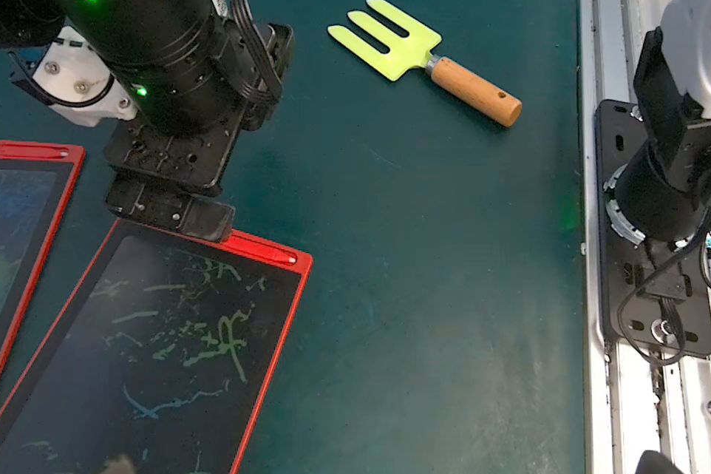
Give the depth of the lime-green garden fork at (397, 49) relative to the camera. Measure in cm. Roughly is fine.
Answer: I'd estimate 44cm.
Relative to where the hand is now, is the lime-green garden fork at (397, 49) left or right?
Answer: Right.
